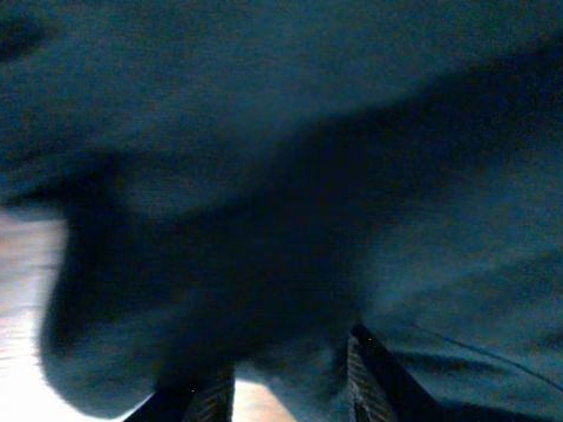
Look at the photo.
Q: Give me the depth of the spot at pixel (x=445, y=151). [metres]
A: Roughly 0.087 m from the viewpoint.
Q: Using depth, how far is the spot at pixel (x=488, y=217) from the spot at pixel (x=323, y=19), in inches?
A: roughly 2.5 in
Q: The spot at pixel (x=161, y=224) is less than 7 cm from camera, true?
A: nope
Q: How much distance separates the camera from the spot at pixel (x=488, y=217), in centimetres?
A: That's 9.5 cm.
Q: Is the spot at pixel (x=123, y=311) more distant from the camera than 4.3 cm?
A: yep
